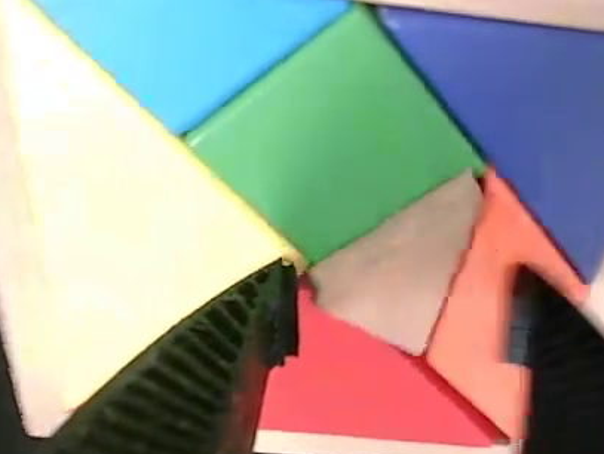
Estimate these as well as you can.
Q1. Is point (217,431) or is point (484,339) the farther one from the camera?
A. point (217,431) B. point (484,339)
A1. B. point (484,339)

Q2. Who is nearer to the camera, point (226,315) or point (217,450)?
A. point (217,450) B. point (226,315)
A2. A. point (217,450)

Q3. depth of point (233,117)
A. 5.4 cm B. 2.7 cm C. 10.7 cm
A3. C. 10.7 cm

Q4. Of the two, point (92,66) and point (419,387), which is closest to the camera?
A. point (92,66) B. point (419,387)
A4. A. point (92,66)

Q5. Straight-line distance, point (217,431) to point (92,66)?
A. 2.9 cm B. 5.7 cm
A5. B. 5.7 cm

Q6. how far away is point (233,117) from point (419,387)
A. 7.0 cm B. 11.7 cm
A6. A. 7.0 cm

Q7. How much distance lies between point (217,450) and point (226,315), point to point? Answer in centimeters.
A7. 2.7 cm.

